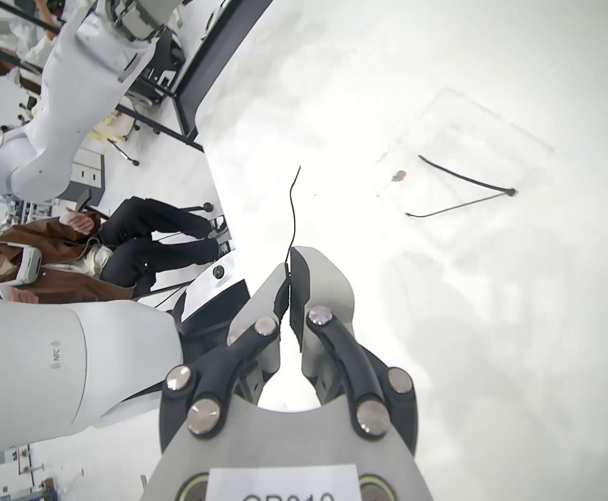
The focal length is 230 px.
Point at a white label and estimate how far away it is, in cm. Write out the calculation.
Position in the image: (336, 482)
Edges: (208, 482), (358, 482)
Apparent size = 358 - 208 = 150 px
Real size: about 3.7 cm
Depth = focal length * real size / apparent size = 230 * 3.7 / 150 = 5.7 cm
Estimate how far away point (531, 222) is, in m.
0.163
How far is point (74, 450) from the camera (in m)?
2.229
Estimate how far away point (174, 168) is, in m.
1.721
